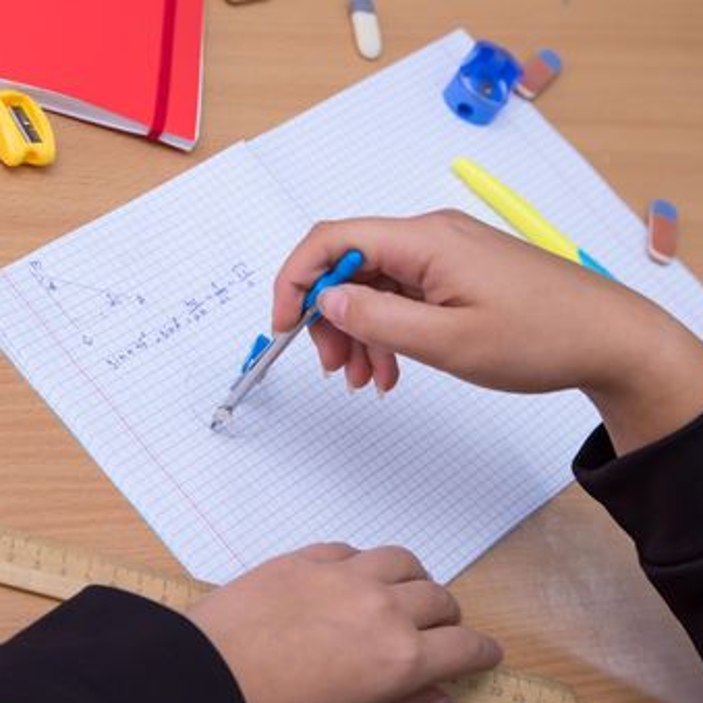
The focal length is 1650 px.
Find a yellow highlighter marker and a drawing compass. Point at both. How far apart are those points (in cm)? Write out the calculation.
Yellow highlighter marker: pixel (523, 216), depth ≈ 91.0 cm
Drawing compass: pixel (280, 341), depth ≈ 76.6 cm
Gap in the image plane ≈ 15.5 cm
Depth gap = 91.0 - 76.6 = 14.4 cm
Straight-line distance = √(gap in the image plane² + depth gap²) = √(15.5² + 14.4²) = 21.2 cm
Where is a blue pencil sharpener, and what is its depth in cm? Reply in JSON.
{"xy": [482, 83], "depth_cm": 94.2}
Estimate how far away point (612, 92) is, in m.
0.99
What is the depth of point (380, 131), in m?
0.92
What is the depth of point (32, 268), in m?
0.80
